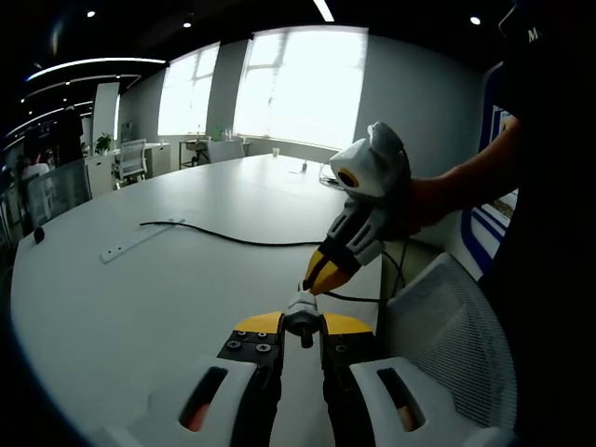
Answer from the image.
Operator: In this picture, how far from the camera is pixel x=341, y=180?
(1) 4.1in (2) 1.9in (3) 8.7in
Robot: (3) 8.7in
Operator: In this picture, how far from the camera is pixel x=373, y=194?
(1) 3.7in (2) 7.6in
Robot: (2) 7.6in
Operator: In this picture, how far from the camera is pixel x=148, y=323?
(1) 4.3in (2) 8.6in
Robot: (2) 8.6in
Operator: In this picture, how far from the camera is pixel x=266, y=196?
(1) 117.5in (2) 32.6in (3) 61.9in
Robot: (2) 32.6in
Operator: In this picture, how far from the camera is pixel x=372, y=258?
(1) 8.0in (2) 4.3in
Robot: (1) 8.0in
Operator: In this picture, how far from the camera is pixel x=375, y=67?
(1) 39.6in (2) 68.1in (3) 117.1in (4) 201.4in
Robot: (2) 68.1in
